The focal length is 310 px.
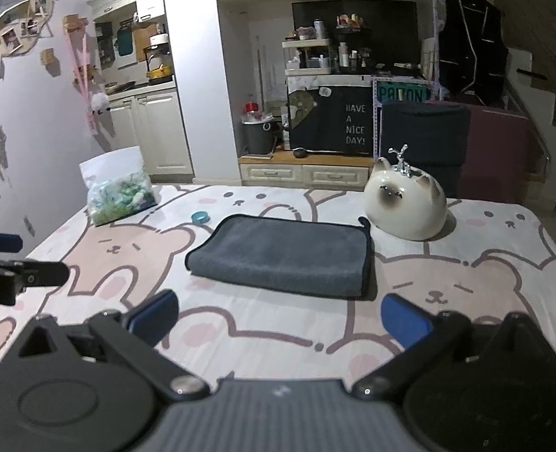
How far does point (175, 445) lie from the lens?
0.04 metres

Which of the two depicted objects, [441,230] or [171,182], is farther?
[171,182]

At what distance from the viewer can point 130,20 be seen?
94.16 inches

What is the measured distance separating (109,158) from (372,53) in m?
1.95

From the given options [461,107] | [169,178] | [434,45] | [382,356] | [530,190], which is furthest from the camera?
[169,178]

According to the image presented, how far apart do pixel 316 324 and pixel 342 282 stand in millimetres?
72

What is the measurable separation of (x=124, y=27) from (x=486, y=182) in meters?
3.48

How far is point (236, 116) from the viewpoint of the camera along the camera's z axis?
2.31 m

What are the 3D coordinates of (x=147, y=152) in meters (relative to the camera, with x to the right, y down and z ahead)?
(-1.193, -0.673, 2.650)

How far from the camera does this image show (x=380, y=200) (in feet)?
1.84

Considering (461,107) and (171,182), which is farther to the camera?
(171,182)

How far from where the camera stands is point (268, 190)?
2.504ft

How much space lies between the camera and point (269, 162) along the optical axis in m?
2.36

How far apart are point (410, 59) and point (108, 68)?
3.00 m

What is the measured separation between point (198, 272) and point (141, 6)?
2.50 m

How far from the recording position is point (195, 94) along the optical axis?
2201 millimetres

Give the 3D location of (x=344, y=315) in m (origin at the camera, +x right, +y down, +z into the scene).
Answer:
(0.094, 0.126, 0.422)

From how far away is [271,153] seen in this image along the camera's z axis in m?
2.43

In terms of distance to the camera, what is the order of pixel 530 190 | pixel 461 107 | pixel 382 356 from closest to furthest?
pixel 382 356
pixel 461 107
pixel 530 190

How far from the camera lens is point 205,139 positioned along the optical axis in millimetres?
2397

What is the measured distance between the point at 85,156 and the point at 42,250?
2.004 ft

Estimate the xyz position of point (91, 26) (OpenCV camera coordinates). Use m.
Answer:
(-0.789, -0.833, 0.949)
